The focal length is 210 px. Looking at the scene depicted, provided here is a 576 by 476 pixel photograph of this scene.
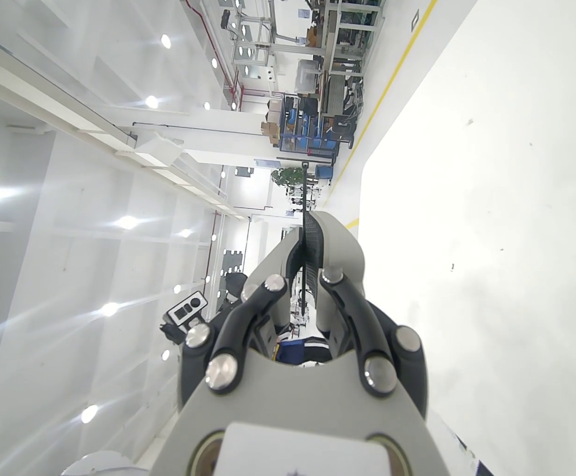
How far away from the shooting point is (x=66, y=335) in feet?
12.799

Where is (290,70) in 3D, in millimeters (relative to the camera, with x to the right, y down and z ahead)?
(71, -4268, 4995)

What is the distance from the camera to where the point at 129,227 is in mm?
4813

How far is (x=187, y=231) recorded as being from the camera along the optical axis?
653.9 centimetres

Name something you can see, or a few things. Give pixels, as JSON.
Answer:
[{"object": "thin black zip tie", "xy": [305, 180]}]

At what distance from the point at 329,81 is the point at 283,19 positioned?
6.078 ft

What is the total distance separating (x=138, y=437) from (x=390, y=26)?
29.589 feet

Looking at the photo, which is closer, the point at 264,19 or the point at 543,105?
the point at 543,105

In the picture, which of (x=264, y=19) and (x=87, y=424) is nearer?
(x=264, y=19)

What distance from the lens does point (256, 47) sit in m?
3.669

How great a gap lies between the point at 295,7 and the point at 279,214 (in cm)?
545.7

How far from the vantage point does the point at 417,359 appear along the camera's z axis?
6.5cm

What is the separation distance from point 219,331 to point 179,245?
689.5cm

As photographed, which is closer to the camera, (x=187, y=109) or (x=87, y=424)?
(x=87, y=424)

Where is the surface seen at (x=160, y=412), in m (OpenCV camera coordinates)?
(-3.241, 4.445, 5.911)

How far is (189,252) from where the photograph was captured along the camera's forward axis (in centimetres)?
656.7

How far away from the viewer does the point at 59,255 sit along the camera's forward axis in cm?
374.3

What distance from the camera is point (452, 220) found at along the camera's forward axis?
0.285 m
